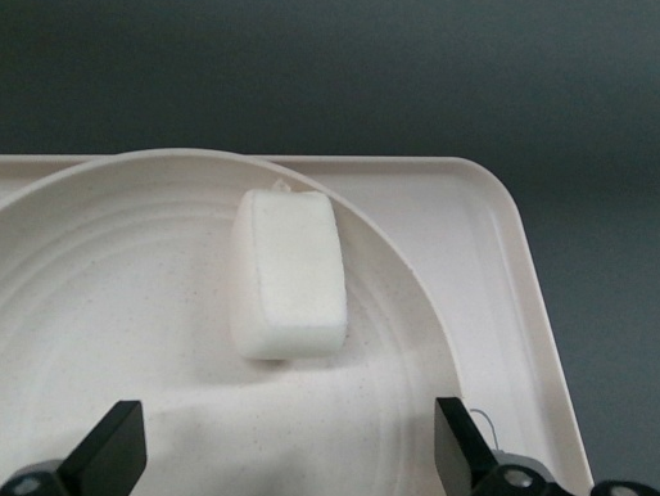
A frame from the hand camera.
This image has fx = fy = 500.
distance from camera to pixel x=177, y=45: 233 millimetres
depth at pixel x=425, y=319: 221 millimetres
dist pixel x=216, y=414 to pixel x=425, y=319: 97 millimetres
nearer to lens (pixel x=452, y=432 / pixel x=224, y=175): Pixel x=452, y=432
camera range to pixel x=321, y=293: 177 millimetres
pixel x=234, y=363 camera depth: 197 millimetres
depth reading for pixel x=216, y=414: 189 millimetres
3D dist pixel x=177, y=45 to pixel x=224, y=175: 79 millimetres
